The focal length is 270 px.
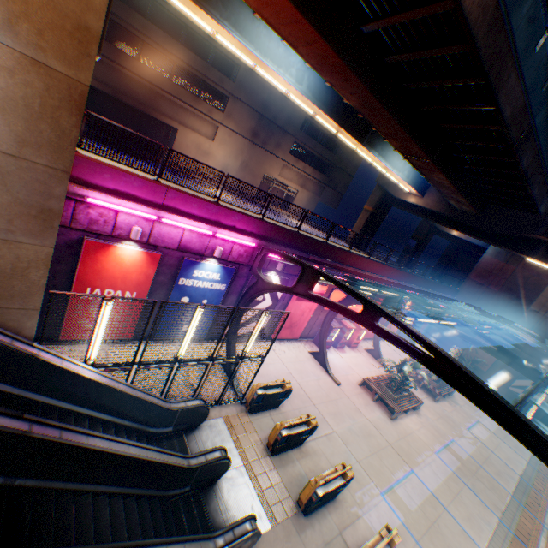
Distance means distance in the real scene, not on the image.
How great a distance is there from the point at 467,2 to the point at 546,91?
808cm

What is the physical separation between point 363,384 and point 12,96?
19.7 meters

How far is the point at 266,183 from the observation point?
118ft

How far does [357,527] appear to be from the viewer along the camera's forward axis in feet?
31.0

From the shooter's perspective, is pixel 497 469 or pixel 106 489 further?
pixel 497 469

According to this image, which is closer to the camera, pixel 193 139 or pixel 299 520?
pixel 299 520

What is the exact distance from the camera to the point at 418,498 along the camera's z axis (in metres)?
11.7

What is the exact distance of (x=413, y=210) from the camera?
29047 millimetres

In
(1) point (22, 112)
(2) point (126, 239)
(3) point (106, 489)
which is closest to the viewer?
(1) point (22, 112)

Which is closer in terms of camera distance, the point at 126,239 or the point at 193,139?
the point at 126,239

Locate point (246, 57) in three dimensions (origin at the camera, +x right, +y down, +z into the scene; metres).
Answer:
(-1.44, -11.16, 14.14)

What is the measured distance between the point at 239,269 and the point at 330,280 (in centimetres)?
552

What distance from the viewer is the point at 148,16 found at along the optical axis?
23062mm

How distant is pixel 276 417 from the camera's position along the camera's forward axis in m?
12.2

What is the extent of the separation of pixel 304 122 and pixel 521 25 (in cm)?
2827

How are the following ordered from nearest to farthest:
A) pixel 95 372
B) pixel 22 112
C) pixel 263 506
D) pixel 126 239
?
pixel 22 112
pixel 95 372
pixel 263 506
pixel 126 239

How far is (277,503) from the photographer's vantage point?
897cm

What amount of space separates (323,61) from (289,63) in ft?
15.4

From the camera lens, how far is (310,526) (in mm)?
8781

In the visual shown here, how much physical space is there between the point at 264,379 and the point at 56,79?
1331cm

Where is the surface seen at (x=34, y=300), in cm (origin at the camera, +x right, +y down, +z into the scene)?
(-496, 56, 568)

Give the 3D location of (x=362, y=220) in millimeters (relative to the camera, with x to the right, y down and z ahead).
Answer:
(10552, -6372, 32625)

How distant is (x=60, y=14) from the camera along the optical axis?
13.1ft
